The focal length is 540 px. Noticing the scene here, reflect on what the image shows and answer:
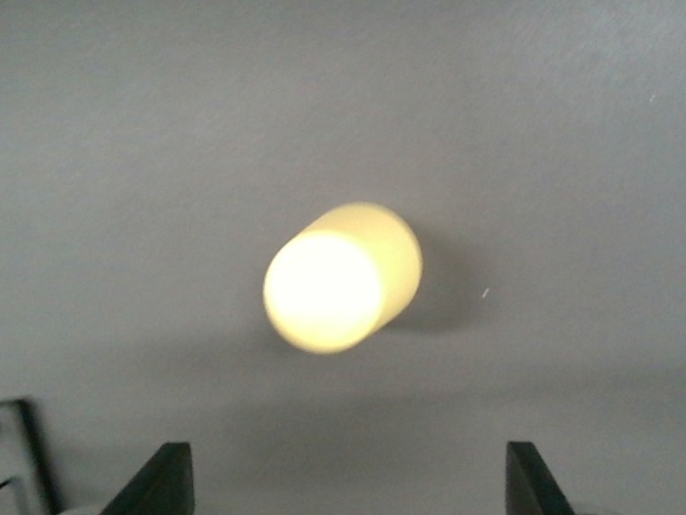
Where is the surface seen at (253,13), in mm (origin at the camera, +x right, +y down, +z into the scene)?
(-53, -144, 322)

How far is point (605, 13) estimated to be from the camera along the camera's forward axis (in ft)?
0.928

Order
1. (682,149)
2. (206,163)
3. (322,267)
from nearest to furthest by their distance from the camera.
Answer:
(322,267)
(682,149)
(206,163)

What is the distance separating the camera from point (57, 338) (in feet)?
1.250

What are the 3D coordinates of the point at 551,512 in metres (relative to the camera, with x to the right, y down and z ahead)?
(0.045, 0.055, 0.110)

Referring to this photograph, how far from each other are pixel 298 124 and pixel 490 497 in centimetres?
26.4

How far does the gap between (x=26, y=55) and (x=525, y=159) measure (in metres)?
0.320

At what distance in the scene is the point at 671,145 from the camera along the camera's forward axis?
285 mm

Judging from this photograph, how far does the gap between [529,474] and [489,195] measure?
0.681ft

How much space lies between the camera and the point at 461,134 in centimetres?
30.7

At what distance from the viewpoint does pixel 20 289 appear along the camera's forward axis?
0.381m

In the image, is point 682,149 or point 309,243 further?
point 682,149

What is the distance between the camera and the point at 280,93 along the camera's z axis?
1.066ft

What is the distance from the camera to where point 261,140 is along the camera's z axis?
0.331 m

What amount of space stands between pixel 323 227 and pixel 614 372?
0.638 feet

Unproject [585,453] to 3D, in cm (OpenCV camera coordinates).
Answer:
(15.0, 12.1, 31.7)

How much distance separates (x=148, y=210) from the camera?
1.159ft

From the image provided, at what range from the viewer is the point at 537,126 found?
11.72 inches

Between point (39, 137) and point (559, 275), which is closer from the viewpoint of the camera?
point (559, 275)

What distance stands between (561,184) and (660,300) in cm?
8.9

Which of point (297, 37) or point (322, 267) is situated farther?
point (297, 37)

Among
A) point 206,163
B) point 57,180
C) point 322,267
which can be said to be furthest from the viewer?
point 57,180

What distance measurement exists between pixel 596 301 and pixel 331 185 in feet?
0.563
